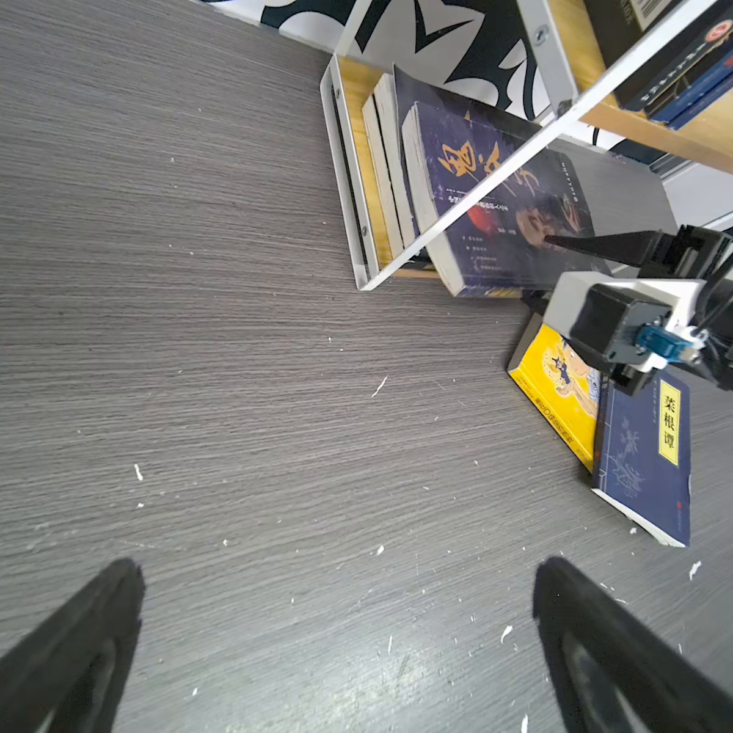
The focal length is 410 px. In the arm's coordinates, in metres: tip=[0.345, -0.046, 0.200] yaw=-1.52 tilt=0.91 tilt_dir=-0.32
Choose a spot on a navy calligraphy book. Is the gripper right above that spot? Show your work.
Navy calligraphy book: pixel (495, 209)
Where the gripper would land: (202, 545)
Gap right in the picture ~ 0.194 m
Gap up in the picture ~ 0.234 m
Picture right, in the arm's axes = (cos(yaw), sin(yaw)) = (cos(-1.52), sin(-1.52)) = (0.051, -0.999)
Picture up, in the arm's axes = (-sin(yaw), cos(yaw)) = (0.999, 0.051)
Move = gap right * picture right + gap up * picture up = 0.194 * (0.051, -0.999) + 0.234 * (0.999, 0.051) = (0.244, -0.182) m
Goal = tip + move = (0.345, -0.046) + (0.244, -0.182) = (0.589, -0.228) m
Distance to move = sqrt(0.244**2 + (-0.182)**2) = 0.304 m
Lined up (within 0.02 m)? 0.304 >= 0.02, so no
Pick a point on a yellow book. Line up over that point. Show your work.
Yellow book: pixel (559, 393)
Where the gripper would land: (202, 545)
Gap right in the picture ~ 0.341 m
Gap up in the picture ~ 0.125 m
Picture right, in the arm's axes = (cos(yaw), sin(yaw)) = (cos(-1.52), sin(-1.52)) = (0.051, -0.999)
Picture up, in the arm's axes = (-sin(yaw), cos(yaw)) = (0.999, 0.051)
Move = gap right * picture right + gap up * picture up = 0.341 * (0.051, -0.999) + 0.125 * (0.999, 0.051) = (0.142, -0.334) m
Goal = tip + move = (0.345, -0.046) + (0.142, -0.334) = (0.487, -0.380) m
Distance to move = sqrt(0.142**2 + (-0.334)**2) = 0.363 m
Lined up before the move (within 0.02 m)? 0.363 >= 0.02, so no
